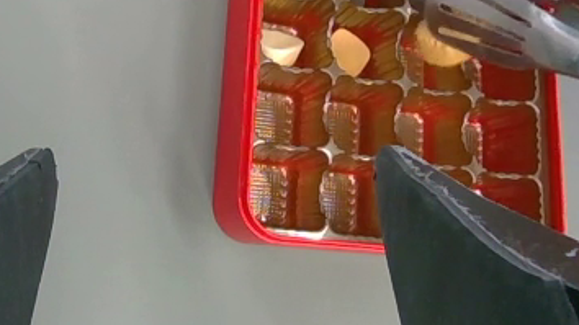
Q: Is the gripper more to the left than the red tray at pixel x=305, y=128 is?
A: Yes
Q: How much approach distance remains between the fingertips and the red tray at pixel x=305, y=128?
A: Roughly 13.9 cm
